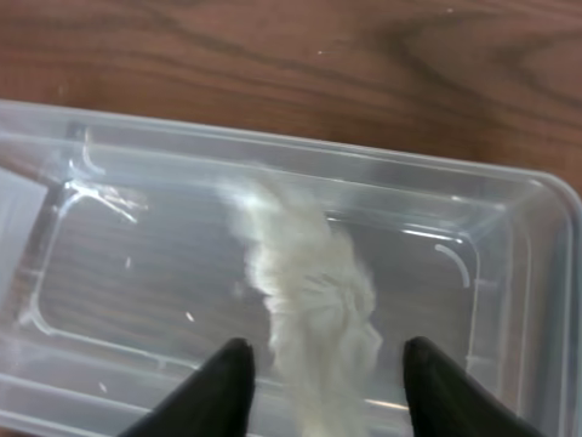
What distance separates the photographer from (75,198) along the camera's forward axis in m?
0.30

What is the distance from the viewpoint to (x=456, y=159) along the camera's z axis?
0.844ft

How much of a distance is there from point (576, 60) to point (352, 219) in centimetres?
19.3

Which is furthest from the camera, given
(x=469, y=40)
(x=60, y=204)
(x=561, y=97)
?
(x=60, y=204)

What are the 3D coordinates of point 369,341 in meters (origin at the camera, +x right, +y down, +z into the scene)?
(0.048, 0.075, 0.238)

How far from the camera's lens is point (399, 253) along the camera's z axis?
248 millimetres

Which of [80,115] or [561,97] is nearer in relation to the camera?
[561,97]

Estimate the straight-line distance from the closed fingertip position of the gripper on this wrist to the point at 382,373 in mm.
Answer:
158

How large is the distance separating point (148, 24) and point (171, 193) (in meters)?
0.15

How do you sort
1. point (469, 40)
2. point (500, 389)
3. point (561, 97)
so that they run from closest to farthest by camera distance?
point (500, 389), point (561, 97), point (469, 40)

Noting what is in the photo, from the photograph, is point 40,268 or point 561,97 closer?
point 561,97

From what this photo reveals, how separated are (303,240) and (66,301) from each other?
0.17 m

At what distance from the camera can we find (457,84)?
268mm

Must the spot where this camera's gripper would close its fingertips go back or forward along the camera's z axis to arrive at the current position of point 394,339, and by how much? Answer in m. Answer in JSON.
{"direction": "forward", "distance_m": 0.142}

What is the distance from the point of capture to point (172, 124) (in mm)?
301

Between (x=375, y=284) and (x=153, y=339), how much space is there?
149 mm

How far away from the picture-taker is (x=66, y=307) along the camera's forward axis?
0.28 m

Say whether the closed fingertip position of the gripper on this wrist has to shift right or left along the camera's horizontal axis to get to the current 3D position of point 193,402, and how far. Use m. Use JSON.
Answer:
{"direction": "left", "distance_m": 0.023}

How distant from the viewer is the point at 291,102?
0.29 meters

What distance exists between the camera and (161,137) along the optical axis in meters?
0.30

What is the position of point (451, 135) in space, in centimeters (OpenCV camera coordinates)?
(11.0, -5.7, 26.1)

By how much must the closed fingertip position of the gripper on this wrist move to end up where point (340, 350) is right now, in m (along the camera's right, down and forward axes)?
(0.023, 0.046, 0.143)

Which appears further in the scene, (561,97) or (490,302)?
(561,97)

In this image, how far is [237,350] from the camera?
8.6cm

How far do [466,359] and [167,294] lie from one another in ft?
0.64

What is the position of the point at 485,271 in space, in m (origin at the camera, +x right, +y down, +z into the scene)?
(0.121, 0.033, 0.235)

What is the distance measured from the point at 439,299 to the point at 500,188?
0.332ft
